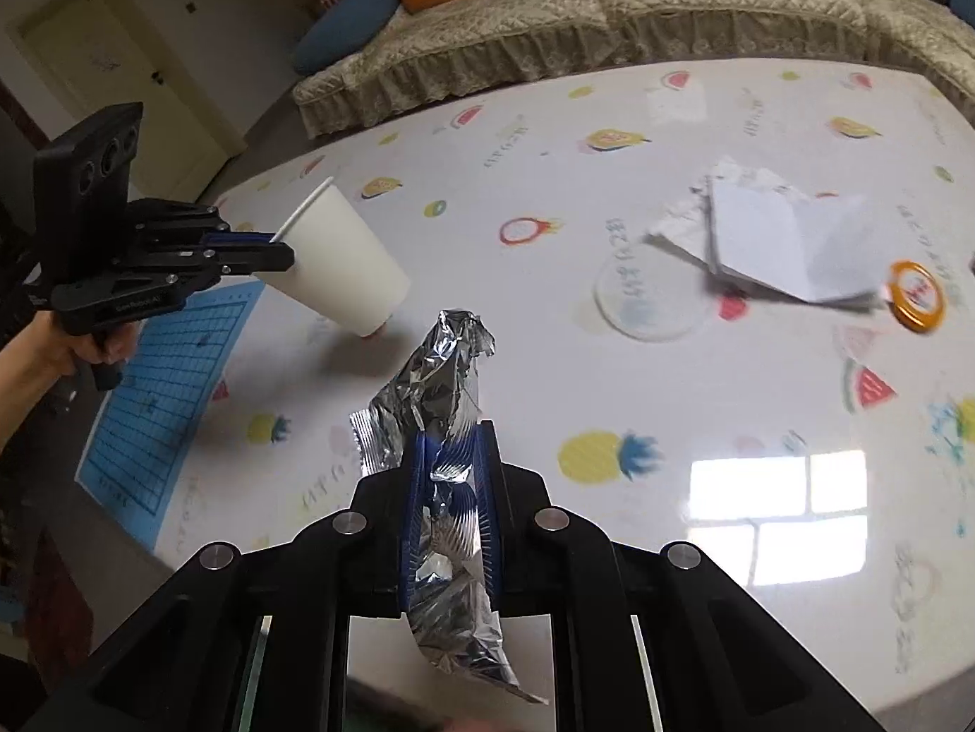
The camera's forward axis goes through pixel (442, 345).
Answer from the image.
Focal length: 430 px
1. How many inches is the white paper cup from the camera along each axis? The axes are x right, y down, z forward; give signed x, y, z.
(-2.5, -1.4, 10.2)
